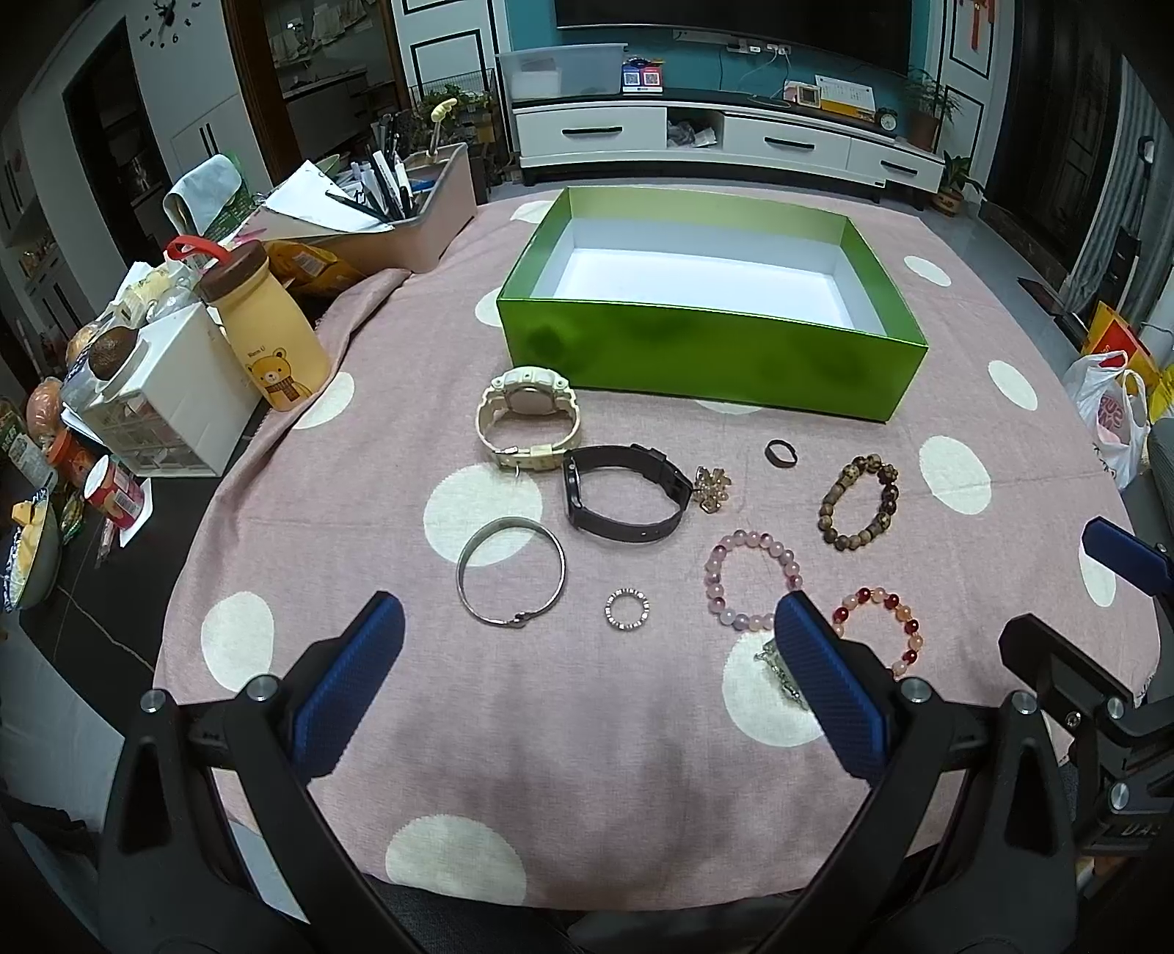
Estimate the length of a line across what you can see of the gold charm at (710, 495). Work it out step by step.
True size: about 2.7 cm
Edge pixels: (709, 514), (713, 468)
Size in the image = sqrt((713 - 709)^2 + (514 - 468)^2) = 46 px
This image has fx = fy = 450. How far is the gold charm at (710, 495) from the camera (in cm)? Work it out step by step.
Depth = focal length * true size / size in the image = 450 * 2.7 / 46 = 26.4 cm
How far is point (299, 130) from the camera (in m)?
1.832
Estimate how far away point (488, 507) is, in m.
0.263
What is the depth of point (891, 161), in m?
1.377
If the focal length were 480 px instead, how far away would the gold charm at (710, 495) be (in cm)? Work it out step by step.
Depth = focal length * true size / size in the image = 480 * 2.7 / 46 = 28.2 cm
